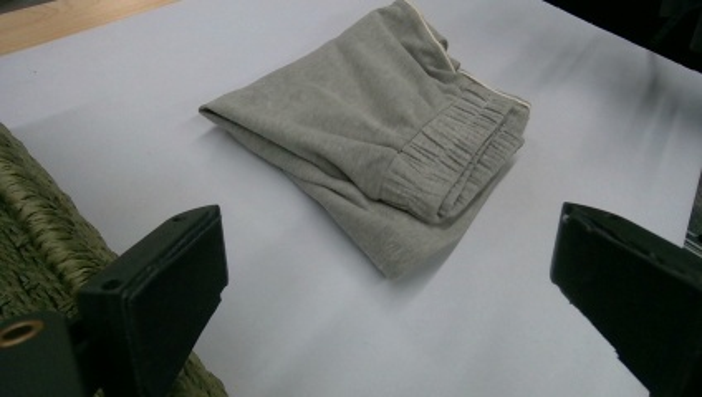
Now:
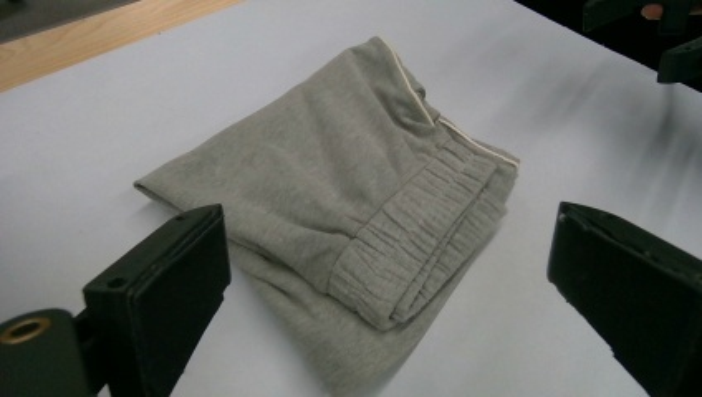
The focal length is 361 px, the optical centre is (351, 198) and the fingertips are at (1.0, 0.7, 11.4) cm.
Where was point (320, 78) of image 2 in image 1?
[351, 33]
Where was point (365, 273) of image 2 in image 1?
[414, 176]
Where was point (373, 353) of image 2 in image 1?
[427, 236]
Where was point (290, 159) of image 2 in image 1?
[334, 95]
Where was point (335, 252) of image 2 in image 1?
[387, 159]
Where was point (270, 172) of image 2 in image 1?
[318, 104]
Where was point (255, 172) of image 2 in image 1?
[303, 106]
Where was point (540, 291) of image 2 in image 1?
[555, 210]
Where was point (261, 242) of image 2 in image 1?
[322, 151]
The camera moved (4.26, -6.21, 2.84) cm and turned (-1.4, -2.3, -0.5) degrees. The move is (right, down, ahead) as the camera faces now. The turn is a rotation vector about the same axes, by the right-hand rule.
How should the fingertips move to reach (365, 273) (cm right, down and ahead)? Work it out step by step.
Match in image 1: (414, 176)
Lens distortion: small
Without the rotation = (414, 176) rotated by (1.4, 2.3, 0.5) degrees = (429, 168)
Parallax in y = 168 - 273 = -105 px
Pixels from centre = 168 - 198 = -30 px
Depth = (focal length * move down - pixels from centre * move ahead) / parallax = (361 * (-6.21) - (-30) * 2.84) / (-105) = (-2241.81 - (-85.2)) / (-105) = -2156.61 / (-105) = 20.5 cm
Right of the camera = (x - centre x) * depth / focal length = (365 - 351) * 20.5 / 361 = 0.8 cm
Down from the camera = (y - centre y) * depth / focal length = (273 - 198) * 20.5 / 361 = 4.3 cm
From the fingertips = (right, down, depth) - fingertips = (0.8, 4.3, 20.5) - (1.0, 0.7, 11.4) = (-0.2, 3.6, 9.1) cm
Between the fingers? no
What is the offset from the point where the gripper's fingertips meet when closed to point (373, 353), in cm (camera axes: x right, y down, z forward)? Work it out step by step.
Match in image 1: (427, 236)
Lens distortion: small
Without the rotation = (427, 236) rotated by (1.4, 2.3, 0.5) degrees = (442, 228)
Parallax in y = 228 - 353 = -125 px
Pixels from centre = 228 - 198 = 30 px
Depth = (focal length * move down - pixels from centre * move ahead) / parallax = (361 * (-6.21) - 30 * 2.84) / (-125) = (-2241.81 - 85.2) / (-125) = -2327.01 / (-125) = 18.6 cm
Right of the camera = (x - centre x) * depth / focal length = (373 - 351) * 18.6 / 361 = 1.1 cm
Down from the camera = (y - centre y) * depth / focal length = (353 - 198) * 18.6 / 361 = 8.0 cm
From the fingertips = (right, down, depth) - fingertips = (1.1, 8.0, 18.6) - (1.0, 0.7, 11.4) = (0.1, 7.3, 7.2) cm
Between the fingers? no
